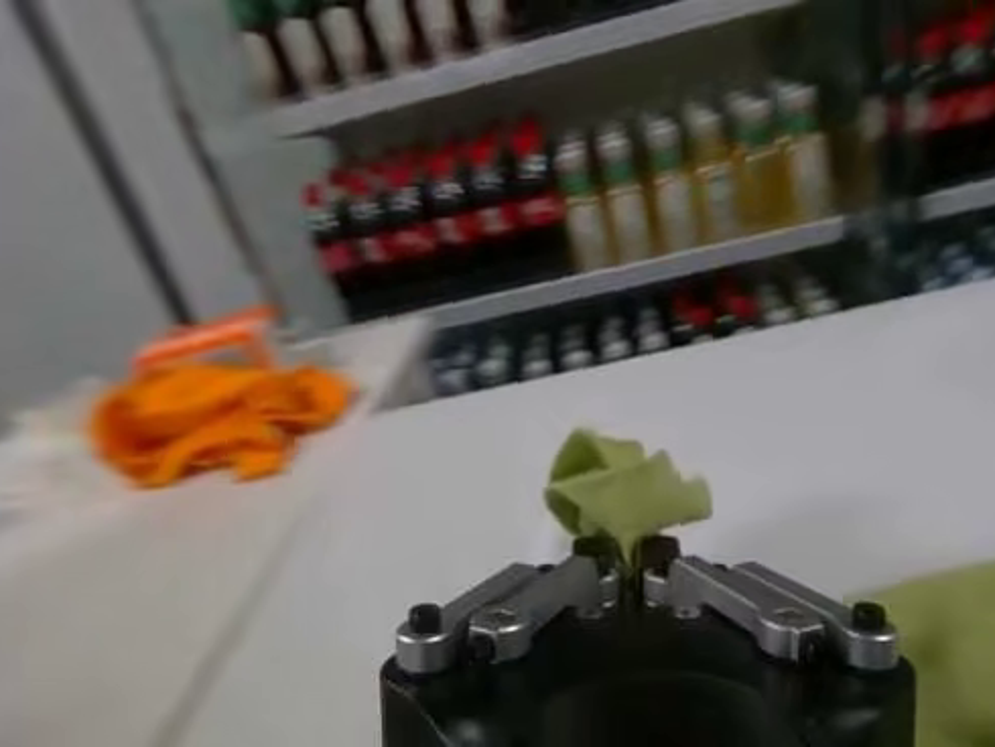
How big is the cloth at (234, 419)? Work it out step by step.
Real size ~ 24.3 cm
Edges: (89, 432), (342, 410)
Apparent size = sqrt((342 - 89)**2 + (432 - 410)**2) = 254 px
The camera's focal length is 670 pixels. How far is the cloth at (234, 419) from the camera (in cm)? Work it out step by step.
Depth = focal length * real size / apparent size = 670 * 24.3 / 254 = 64.1 cm
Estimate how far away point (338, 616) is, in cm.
41.6
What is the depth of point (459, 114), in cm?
130.5
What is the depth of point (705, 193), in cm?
107.8
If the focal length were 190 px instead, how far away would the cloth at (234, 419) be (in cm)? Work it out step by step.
Depth = focal length * real size / apparent size = 190 * 24.3 / 254 = 18.2 cm
